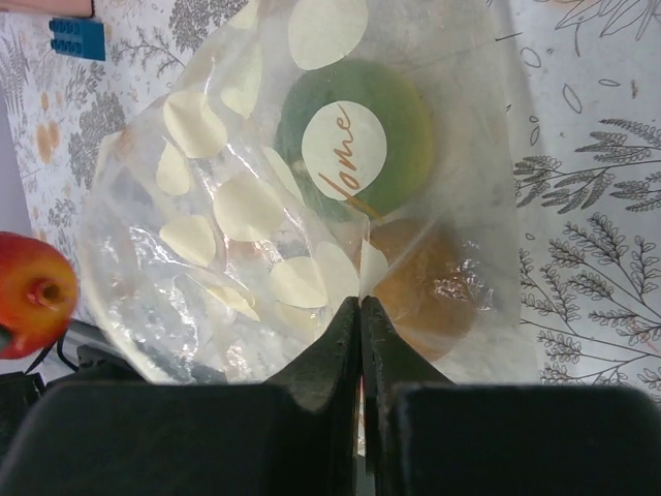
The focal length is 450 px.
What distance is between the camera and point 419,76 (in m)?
0.185

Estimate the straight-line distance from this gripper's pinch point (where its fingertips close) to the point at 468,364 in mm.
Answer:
86

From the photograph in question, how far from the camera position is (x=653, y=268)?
0.161 meters

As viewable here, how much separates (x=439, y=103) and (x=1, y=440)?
0.484 meters

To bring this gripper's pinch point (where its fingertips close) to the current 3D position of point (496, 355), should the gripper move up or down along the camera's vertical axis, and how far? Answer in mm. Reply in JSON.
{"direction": "down", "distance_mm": 31}

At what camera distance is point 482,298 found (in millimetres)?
195

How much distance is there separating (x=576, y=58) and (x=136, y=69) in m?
0.352

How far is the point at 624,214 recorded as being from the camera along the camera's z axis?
16.4 centimetres

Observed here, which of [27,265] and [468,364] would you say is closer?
[468,364]

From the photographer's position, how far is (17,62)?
0.582m

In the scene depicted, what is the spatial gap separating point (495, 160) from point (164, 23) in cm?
28.8

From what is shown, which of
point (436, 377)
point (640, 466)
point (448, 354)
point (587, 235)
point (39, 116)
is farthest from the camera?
point (39, 116)

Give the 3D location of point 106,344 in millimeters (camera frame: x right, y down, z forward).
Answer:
(-266, 116, 552)

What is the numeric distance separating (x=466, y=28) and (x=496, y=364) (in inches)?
6.01

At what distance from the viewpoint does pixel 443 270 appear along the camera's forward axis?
0.193 meters

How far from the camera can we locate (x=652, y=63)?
0.494 ft

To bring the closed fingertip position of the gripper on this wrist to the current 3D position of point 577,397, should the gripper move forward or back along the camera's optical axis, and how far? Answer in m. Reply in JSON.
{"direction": "back", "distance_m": 0.117}

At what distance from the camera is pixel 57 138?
1.778ft

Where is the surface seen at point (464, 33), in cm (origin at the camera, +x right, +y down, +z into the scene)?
(5.8, -9.3, 19.0)

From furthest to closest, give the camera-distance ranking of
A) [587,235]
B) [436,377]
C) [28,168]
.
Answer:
[28,168]
[587,235]
[436,377]

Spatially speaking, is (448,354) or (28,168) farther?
(28,168)

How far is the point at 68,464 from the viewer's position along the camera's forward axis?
0.104ft

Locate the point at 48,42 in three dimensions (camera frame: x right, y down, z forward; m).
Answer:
(-0.306, -0.223, 0.508)

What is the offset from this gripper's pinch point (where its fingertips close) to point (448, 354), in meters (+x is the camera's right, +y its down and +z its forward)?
(0.044, 0.029, 0.054)

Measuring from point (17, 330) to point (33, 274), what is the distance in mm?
30

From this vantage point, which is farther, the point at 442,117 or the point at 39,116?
the point at 39,116

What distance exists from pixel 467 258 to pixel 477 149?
1.85 inches
